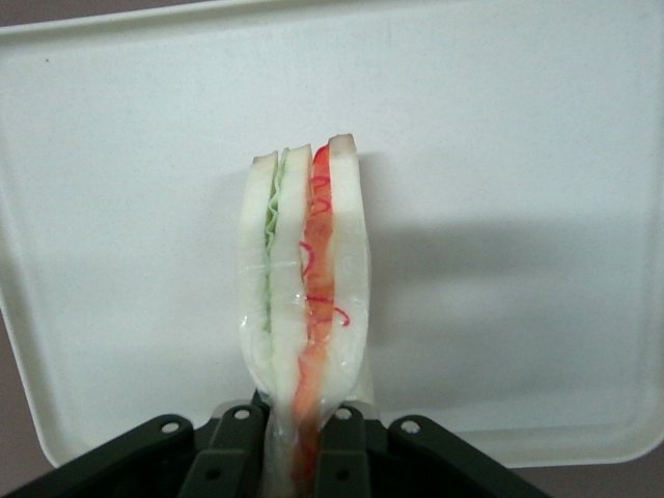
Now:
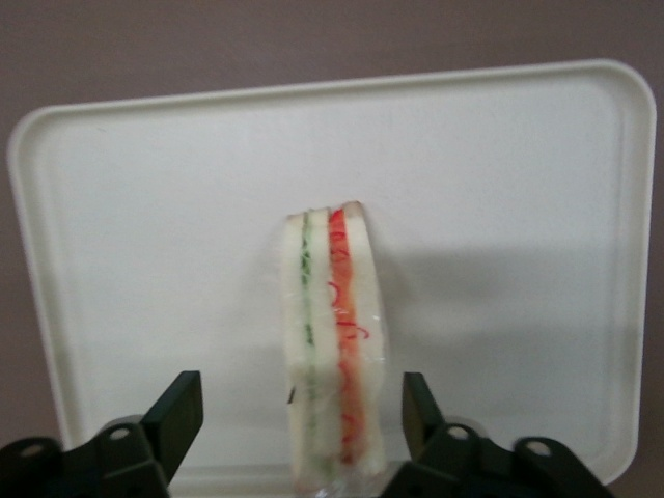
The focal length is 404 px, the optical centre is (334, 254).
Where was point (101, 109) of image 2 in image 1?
[43, 33]
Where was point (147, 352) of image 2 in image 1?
[120, 319]
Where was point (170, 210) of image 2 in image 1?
[135, 155]
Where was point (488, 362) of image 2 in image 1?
[505, 322]
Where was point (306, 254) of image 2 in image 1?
moved
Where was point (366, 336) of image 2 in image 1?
moved
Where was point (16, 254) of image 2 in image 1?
out of view
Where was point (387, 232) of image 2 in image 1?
[387, 174]
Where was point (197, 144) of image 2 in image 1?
[161, 75]
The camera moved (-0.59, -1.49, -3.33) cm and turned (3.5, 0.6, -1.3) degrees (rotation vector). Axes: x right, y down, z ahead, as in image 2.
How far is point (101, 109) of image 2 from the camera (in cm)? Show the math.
Match in image 1: (43, 33)
Lens distortion: small
With the camera's turn undone = (43, 33) rotated by (-3.5, -0.6, 1.3) degrees = (50, 56)
Parallax in y = 56 - 109 = -53 px
Pixels from centre = 56 - 254 = -198 px
Depth = (focal length * move down - pixels from centre * move ahead) / parallax = (404 * (-1.49) - (-198) * (-3.33)) / (-53) = (-601.96 - 659.34) / (-53) = -1261.3 / (-53) = 23.8 cm
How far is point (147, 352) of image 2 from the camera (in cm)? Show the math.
Match in image 1: (120, 319)
Lens distortion: small
With the camera's turn undone = (120, 319) rotated by (-3.5, -0.6, 1.3) degrees = (110, 340)
Parallax in x = 110 - 147 = -37 px
Pixels from centre = 110 - 334 = -224 px
Depth = (focal length * move right - pixels from centre * move ahead) / parallax = (404 * (-0.59) - (-224) * (-3.33)) / (-37) = (-238.36 - 745.92) / (-37) = -984.28 / (-37) = 26.6 cm
